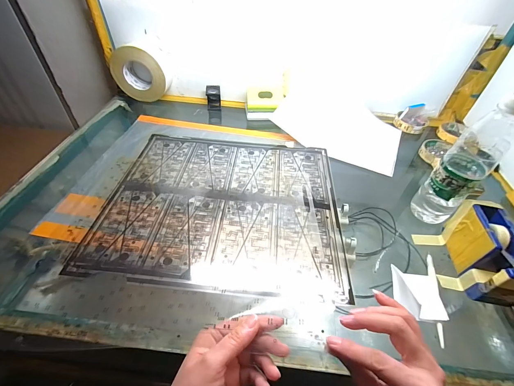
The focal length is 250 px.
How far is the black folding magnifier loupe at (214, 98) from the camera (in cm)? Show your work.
Endpoints: (212, 85), (214, 108)
True span ~ 6.7 cm
Span in pixels = sqrt((214 - 212)**2 + (108 - 85)**2) = 23 px
Distance = focal length * true span / span in pixels = 250 * 6.7 / 23 = 72.8 cm
